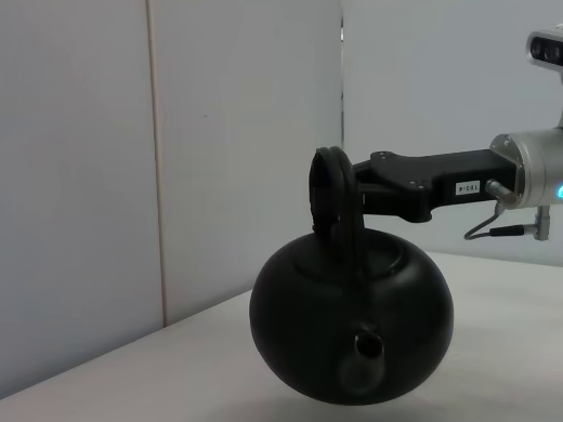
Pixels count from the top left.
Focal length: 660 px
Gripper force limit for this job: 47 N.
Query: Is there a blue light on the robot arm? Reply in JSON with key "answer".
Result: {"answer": "yes"}
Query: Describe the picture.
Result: A robot arm with a black gripper holds a round black kettle by its handle over a white surface, with pale wall panels behind.
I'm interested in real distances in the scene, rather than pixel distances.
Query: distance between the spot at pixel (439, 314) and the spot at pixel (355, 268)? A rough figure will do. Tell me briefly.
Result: Close to 0.05 m.
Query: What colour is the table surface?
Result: The table surface is white.
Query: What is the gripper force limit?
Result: 47 N
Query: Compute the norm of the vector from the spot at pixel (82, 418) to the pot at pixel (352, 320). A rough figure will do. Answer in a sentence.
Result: It comes to 0.24 m.
